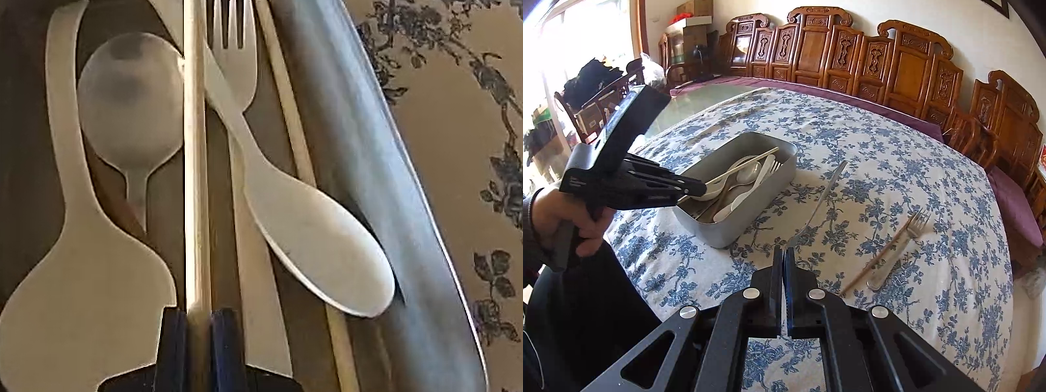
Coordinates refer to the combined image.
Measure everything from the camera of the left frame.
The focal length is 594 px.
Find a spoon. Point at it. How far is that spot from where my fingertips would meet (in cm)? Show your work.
Where the fingertips would meet: at (198, 334), depth ≈ 13.1 cm
Spoon: at (130, 103), depth ≈ 20.1 cm
Ahead = object depth − fingertip depth = 20.1 − 13.1 = 7.0 cm
Right of the fingertips ≈ -2.4 cm
Down from the fingertips ≈ -6.1 cm
Distance = √(ahead² + right² + down²) = √(7.0² + (-2.4)² + (-6.1)²) = 9.6 cm
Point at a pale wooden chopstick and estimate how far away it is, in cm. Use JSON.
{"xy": [195, 103], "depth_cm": 15.7}
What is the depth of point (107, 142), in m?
0.203
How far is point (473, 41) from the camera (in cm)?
25.6
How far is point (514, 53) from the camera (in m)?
0.254
